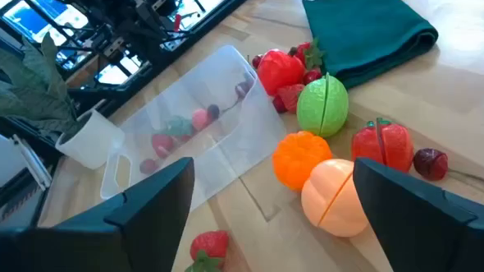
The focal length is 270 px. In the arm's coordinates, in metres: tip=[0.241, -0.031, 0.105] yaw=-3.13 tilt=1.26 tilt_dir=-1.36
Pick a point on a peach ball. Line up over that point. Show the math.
Peach ball: at (335, 197)
Where the gripper would land: (365, 265)
Error right in the picture ≈ 0.001 m
Error up in the picture ≈ 0.027 m
Picture right, in the arm's axes = (cos(yaw), sin(yaw)) = (cos(-3.13), sin(-3.13)) = (-1.000, -0.012)
Picture up, in the arm's axes = (-sin(yaw), cos(yaw)) = (0.012, -1.000)
Move = error right * picture right + error up * picture up = 0.001 * (-1.000, -0.012) + 0.027 * (0.012, -1.000) = (-0.001, -0.027) m
Target = tip + move = (0.241, -0.031) + (-0.001, -0.027) = (0.240, -0.058) m
Length of the move = sqrt((-0.001)^2 + (-0.027)^2) = 0.027 m
Lined up before moving (within 0.02 m)? 0.027 >= 0.02, so no
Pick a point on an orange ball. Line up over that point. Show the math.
Orange ball: at (300, 159)
Where the gripper would land: (365, 265)
Error right in the picture ≈ -0.022 m
Error up in the picture ≈ 0.077 m
Picture right, in the arm's axes = (cos(yaw), sin(yaw)) = (cos(-3.13), sin(-3.13)) = (-1.000, -0.012)
Picture up, in the arm's axes = (-sin(yaw), cos(yaw)) = (0.012, -1.000)
Move = error right * picture right + error up * picture up = -0.022 * (-1.000, -0.012) + 0.077 * (0.012, -1.000) = (0.023, -0.077) m
Target = tip + move = (0.241, -0.031) + (0.023, -0.077) = (0.264, -0.108) m
Length of the move = sqrt(0.023^2 + (-0.077)^2) = 0.080 m
Lined up before moving (within 0.02 m)? 0.080 >= 0.02, so no
